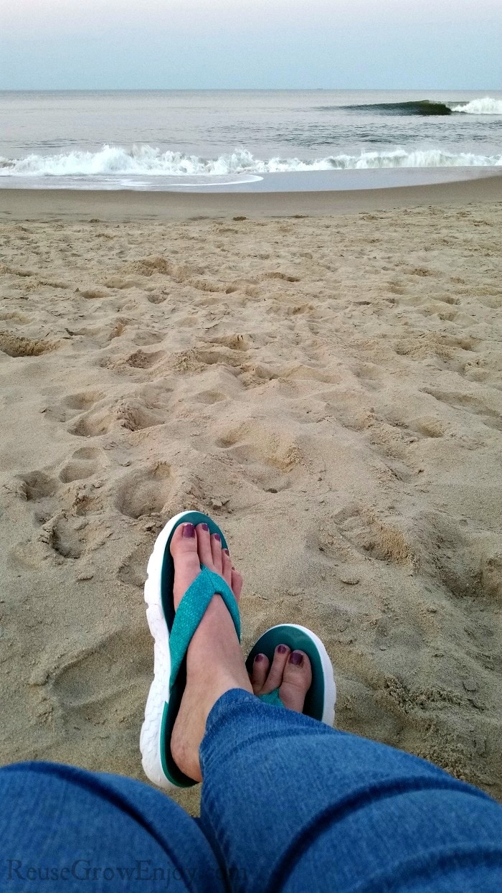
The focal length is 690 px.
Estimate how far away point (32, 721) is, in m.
0.549
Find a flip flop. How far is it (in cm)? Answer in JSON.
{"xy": [178, 646], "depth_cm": 61.4}
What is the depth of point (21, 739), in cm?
53.6
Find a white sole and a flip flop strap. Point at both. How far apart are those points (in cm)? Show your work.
White sole: pixel (158, 662), depth: about 60.2 cm
Flip flop strap: pixel (197, 613), depth: about 65.3 cm
Gap across the image: about 4.3 cm
Depth gap = 65.3 - 60.2 = 5.1 cm
Straight-line distance = sqrt(gap across the image^2 + depth gap^2) = sqrt(4.3^2 + 5.1^2) = 6.7 cm
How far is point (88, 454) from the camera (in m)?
0.866
